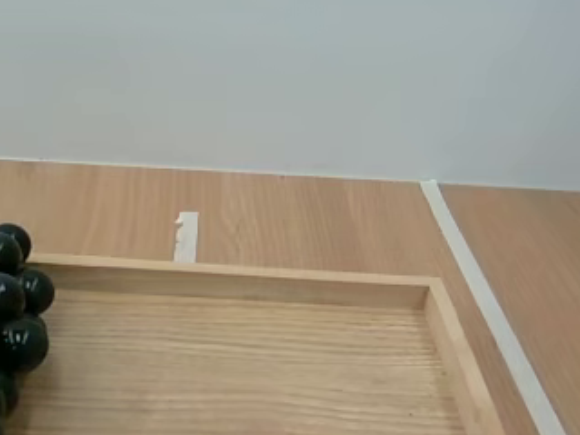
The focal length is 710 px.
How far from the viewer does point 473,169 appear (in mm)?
505

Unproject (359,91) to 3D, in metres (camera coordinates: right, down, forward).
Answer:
(0.044, -0.081, 0.470)

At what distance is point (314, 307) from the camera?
1.150ft

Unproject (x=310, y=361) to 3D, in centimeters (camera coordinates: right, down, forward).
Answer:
(0.9, 6.5, 31.6)

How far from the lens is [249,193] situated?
0.466 meters

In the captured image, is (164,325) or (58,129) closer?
(164,325)

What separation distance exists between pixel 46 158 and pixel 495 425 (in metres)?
0.342

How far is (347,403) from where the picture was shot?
295 millimetres

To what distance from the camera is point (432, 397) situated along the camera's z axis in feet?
1.001

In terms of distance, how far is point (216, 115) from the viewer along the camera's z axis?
0.469 metres

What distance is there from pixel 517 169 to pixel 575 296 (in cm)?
13.1

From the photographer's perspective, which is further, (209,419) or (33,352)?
(209,419)

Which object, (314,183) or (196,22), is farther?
(314,183)

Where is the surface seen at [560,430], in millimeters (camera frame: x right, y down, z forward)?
(118, 93, 308)

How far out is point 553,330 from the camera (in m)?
0.370

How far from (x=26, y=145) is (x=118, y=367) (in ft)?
0.759

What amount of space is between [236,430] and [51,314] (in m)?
0.110

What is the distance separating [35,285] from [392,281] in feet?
0.561

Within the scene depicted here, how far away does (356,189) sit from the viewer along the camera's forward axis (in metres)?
0.486

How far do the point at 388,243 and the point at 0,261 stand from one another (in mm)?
231

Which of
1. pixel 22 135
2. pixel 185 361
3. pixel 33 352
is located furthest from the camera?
pixel 22 135

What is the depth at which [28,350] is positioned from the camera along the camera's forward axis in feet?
0.817

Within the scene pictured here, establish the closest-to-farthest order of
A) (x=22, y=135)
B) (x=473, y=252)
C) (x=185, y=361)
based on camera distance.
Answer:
(x=185, y=361) → (x=473, y=252) → (x=22, y=135)
